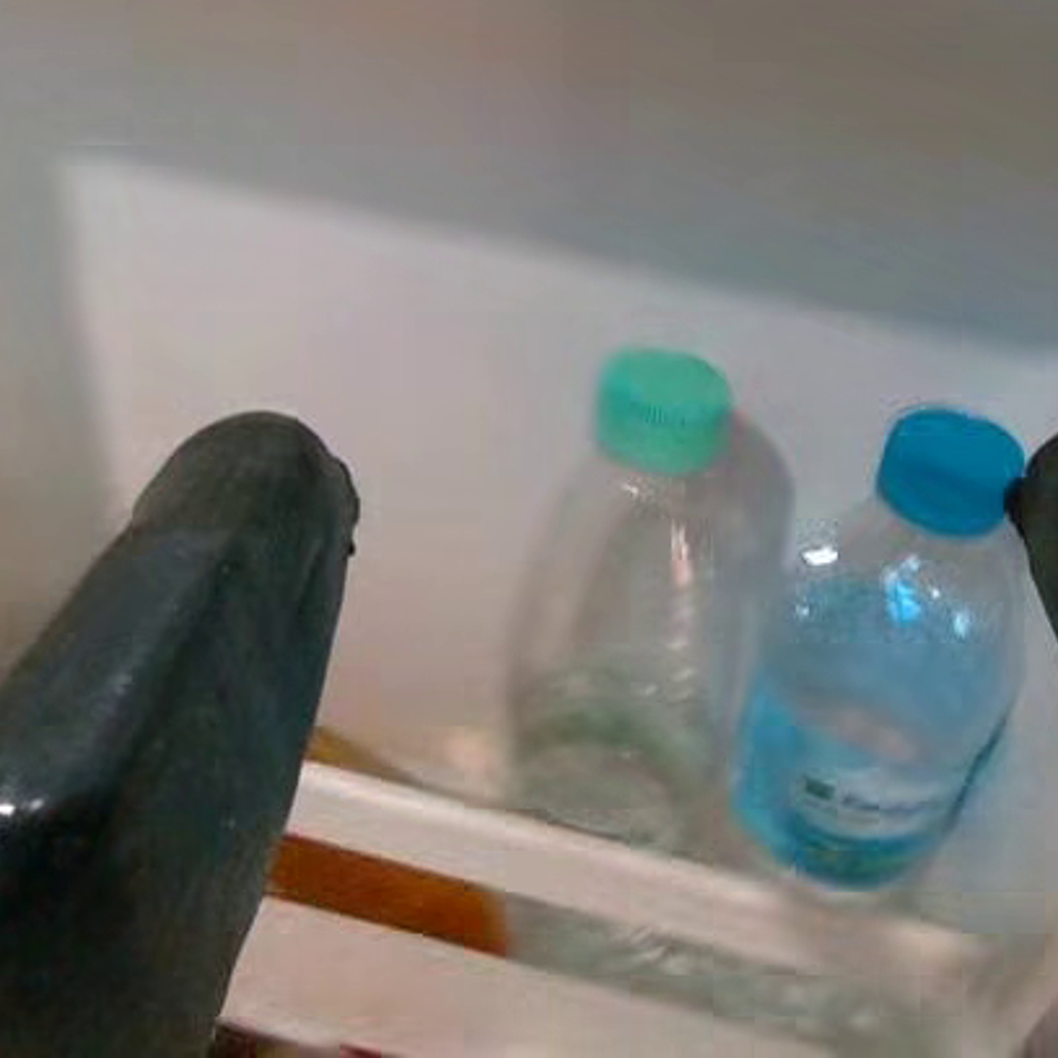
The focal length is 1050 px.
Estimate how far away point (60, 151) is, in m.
0.270
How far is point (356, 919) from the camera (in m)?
0.284
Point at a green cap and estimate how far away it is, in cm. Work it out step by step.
Position in the image: (662, 403)
Endpoints: (596, 405), (728, 417)
Size in pixels = √((728 − 596)² + (417 − 405)²) = 133 px
Actual size ≈ 3.0 cm
Distance from the camera = focal length × actual size ÷ size in pixels = 1050 × 3.0 ÷ 133 = 23.7 cm
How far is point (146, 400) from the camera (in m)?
0.306
